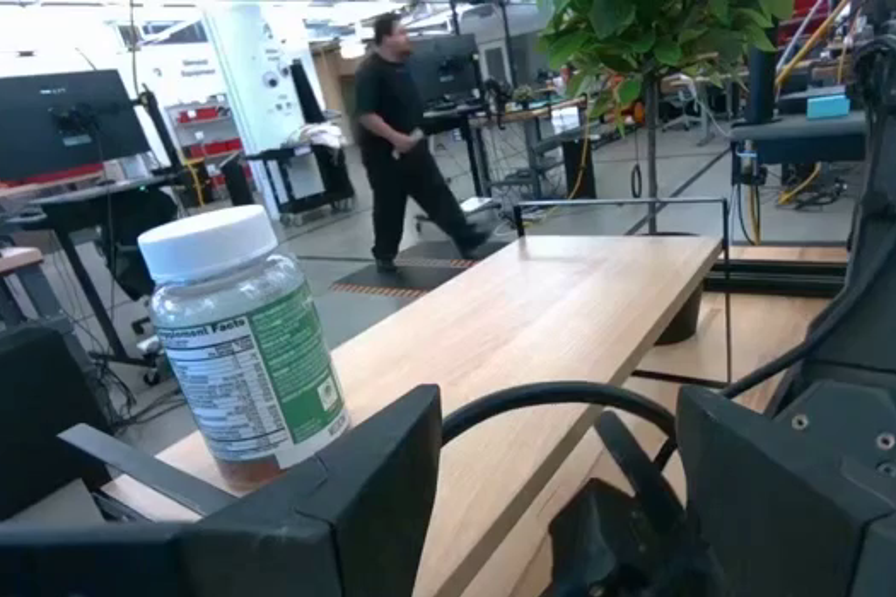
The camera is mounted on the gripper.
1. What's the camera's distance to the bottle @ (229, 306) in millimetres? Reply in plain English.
In camera coordinates, the bottle @ (229, 306) has a depth of 214 mm.
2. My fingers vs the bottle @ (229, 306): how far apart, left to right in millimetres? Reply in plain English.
The side-to-side move that centers the gripper on the bottle @ (229, 306) is 119 mm left.
